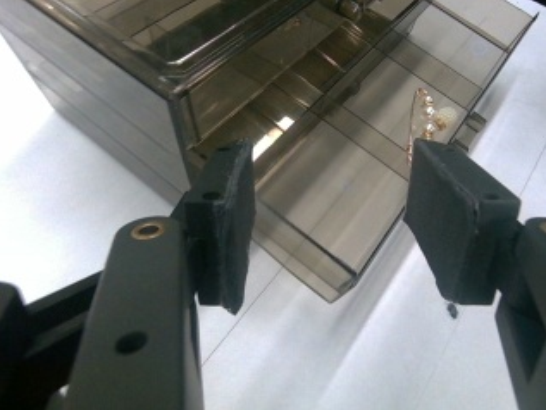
Work out how far pixel (61, 223) is from the camera's viewpoint. (Unit: centimeters) No need to be exact.
=> 21 centimetres.
what depth is pixel (136, 68) at
(Unit: centimeters) No need to be exact.
=> 13 centimetres.
Check whether the distance from the camera to pixel (426, 378) exceeds 8 centimetres. True or false?
=> True.
Find the distance between pixel (341, 154) and the camera. (Unit: centimeters) No need to be exact.
=> 24 centimetres.
From the camera's point of view, which is nearer: pixel (59, 252) or pixel (543, 235)?
=> Pixel (543, 235).
How far away does pixel (379, 283) sit from the point where this was shot in centimeters? No need to be exact.
=> 20 centimetres.
